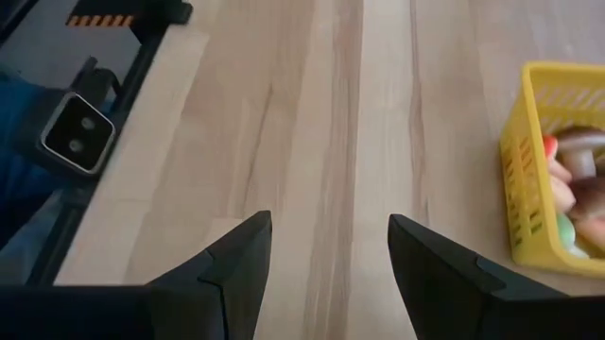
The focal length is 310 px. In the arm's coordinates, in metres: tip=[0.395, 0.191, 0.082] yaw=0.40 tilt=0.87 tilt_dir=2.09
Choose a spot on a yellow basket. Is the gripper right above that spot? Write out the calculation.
Yellow basket: at (560, 102)
Going straight down, the gripper lands at: (341, 271)
Error right in the picture ≈ 0.136 m
Error up in the picture ≈ 0.087 m
Picture right, in the arm's axes = (cos(yaw), sin(yaw)) = (cos(0.40), sin(0.40)) = (0.921, 0.389)
Picture up, in the arm's axes = (-sin(yaw), cos(yaw)) = (-0.389, 0.921)
Move = error right · picture right + error up · picture up = 0.136 · (0.921, 0.389) + 0.087 · (-0.389, 0.921) = (0.091, 0.133) m
Target = tip + move = (0.395, 0.191) + (0.091, 0.133) = (0.486, 0.324) m
Length of the move = √(0.091² + 0.133²) = 0.161 m
Lined up (within 0.02 m)? 0.161 ≥ 0.02, so no
